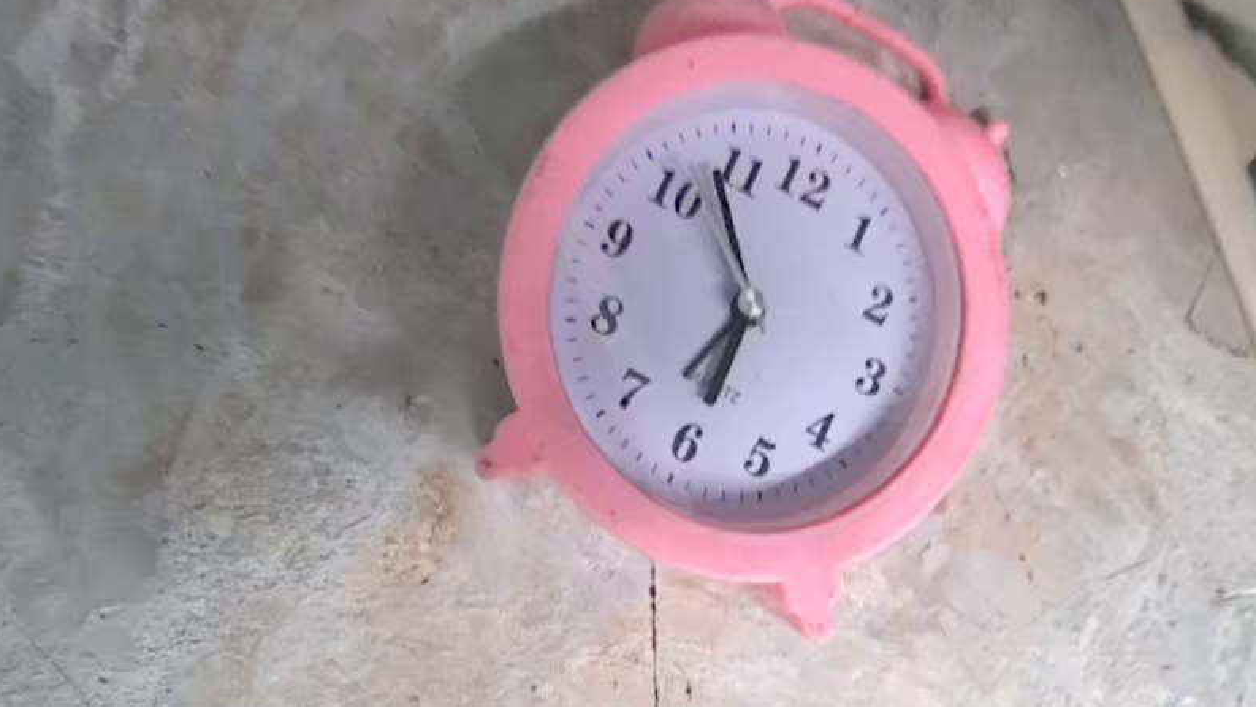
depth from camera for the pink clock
231mm
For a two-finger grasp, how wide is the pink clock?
108mm
